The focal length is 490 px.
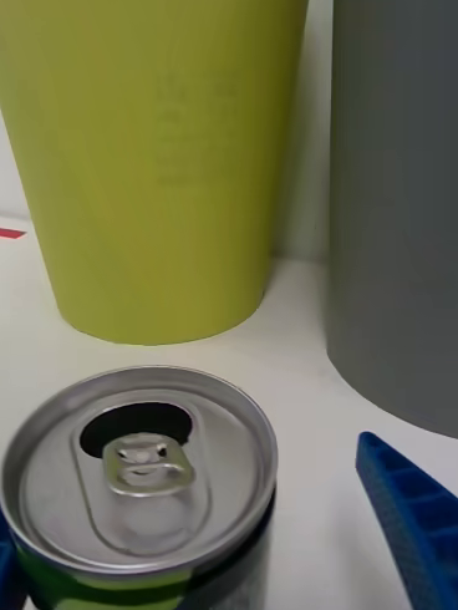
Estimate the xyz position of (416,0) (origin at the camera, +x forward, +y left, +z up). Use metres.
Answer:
(0.170, -0.064, 0.105)

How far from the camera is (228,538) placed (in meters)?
0.078

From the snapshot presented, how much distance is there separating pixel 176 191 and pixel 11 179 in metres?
0.333

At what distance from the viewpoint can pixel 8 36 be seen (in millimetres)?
234

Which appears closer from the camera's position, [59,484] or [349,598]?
[59,484]

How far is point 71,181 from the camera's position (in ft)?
0.862

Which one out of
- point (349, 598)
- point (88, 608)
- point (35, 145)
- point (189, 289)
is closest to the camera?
point (88, 608)

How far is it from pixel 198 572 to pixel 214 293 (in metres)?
0.236

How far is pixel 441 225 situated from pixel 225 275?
0.138 meters

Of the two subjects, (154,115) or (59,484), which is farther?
(154,115)

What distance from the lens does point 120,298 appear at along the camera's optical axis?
0.297 metres

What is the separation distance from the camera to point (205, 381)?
115 mm

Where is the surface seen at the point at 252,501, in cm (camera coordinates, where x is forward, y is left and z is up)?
(8.5, -0.4, -3.4)

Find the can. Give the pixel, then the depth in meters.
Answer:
[142, 533], 0.079 meters

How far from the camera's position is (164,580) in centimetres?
7.5

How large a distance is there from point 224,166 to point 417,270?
0.375 ft

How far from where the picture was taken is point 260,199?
11.78 inches

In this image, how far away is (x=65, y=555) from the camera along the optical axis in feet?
0.249
